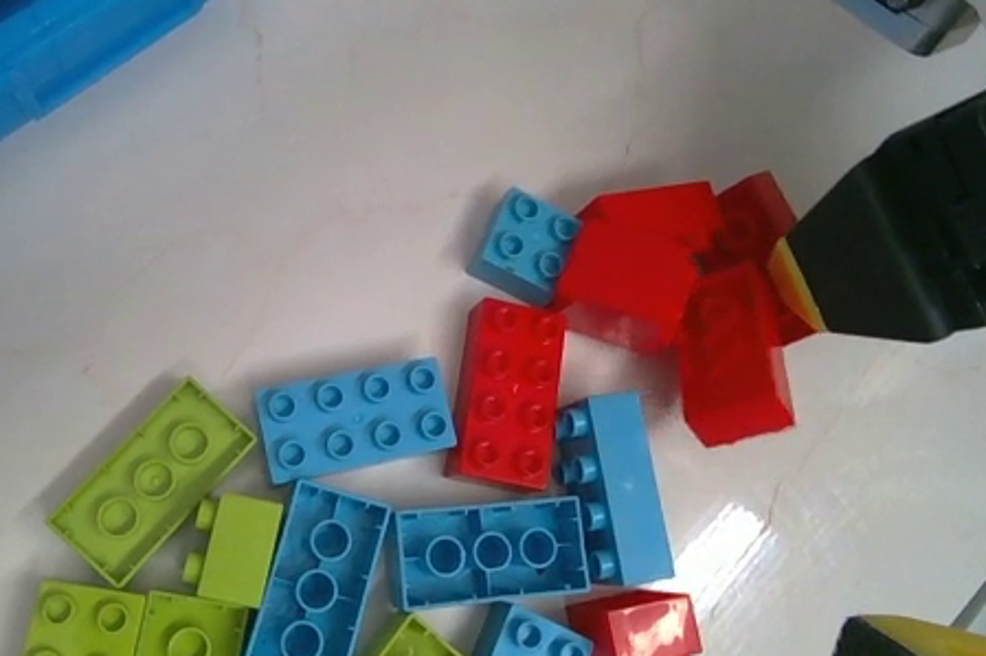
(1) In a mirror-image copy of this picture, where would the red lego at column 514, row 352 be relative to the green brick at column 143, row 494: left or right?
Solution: left
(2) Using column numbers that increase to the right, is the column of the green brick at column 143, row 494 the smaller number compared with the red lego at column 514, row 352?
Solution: yes
